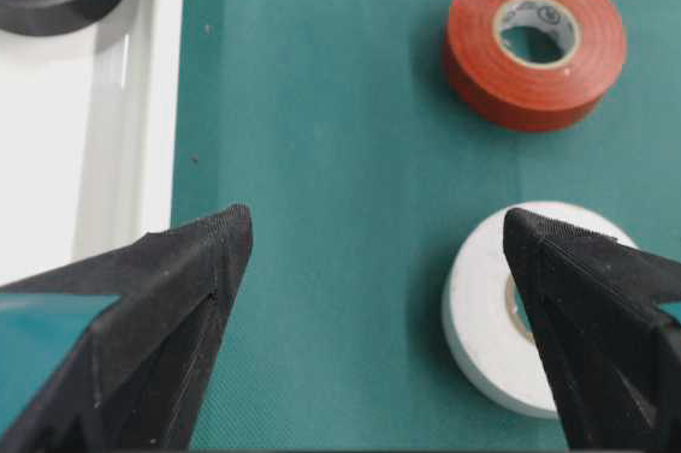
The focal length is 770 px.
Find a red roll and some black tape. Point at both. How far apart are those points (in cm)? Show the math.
Red roll: pixel (528, 96), depth ≈ 30.2 cm
Black tape: pixel (63, 0), depth ≈ 30.5 cm
Difference across the image ≈ 18.9 cm
Depth difference = 30.5 - 30.2 = 0.3 cm
Distance = √(difference across the image² + depth difference²) = √(18.9² + 0.3²) = 18.9 cm
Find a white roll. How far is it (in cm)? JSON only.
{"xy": [493, 349], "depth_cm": 26.0}
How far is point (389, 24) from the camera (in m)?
0.34
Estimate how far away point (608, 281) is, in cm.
10.9
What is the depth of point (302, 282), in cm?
28.5
